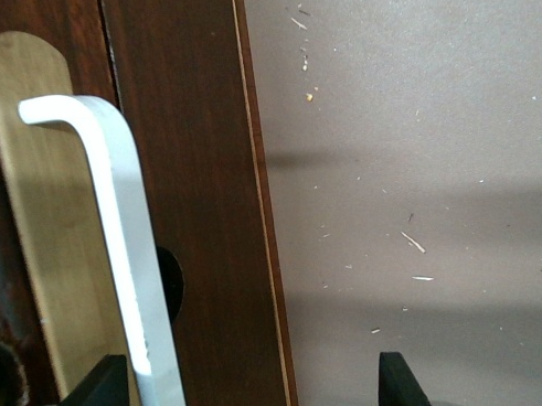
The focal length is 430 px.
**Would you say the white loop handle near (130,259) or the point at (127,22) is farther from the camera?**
the point at (127,22)

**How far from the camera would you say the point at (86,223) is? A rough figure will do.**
15 cm

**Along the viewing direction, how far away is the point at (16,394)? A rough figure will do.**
13 cm

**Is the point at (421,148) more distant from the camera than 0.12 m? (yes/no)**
yes

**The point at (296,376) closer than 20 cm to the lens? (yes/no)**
no

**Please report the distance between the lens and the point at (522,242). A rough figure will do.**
22 cm

